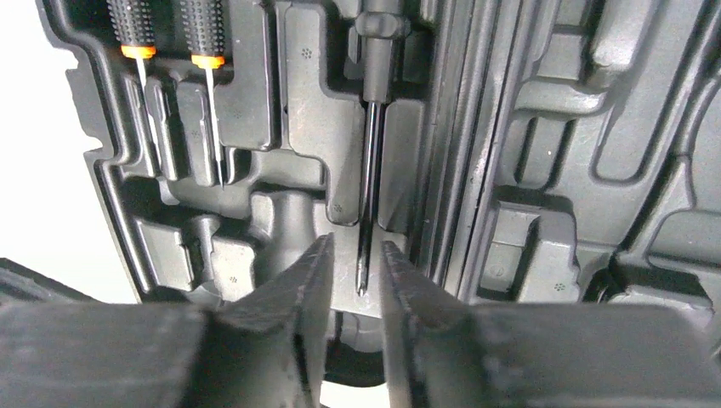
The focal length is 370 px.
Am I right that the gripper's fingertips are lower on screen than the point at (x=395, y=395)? No.
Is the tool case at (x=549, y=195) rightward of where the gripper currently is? Yes.
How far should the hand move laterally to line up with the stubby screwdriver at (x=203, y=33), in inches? 2.1 inches left to line up with the stubby screwdriver at (x=203, y=33).
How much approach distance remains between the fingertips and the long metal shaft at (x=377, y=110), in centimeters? Looks like 2.2 centimeters.
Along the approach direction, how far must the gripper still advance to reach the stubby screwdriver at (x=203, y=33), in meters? 0.044 meters forward.
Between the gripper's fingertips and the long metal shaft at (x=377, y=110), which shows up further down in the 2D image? The gripper's fingertips are further down in the 2D image.
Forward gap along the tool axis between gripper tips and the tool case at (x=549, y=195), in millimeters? Estimated 9 millimeters.
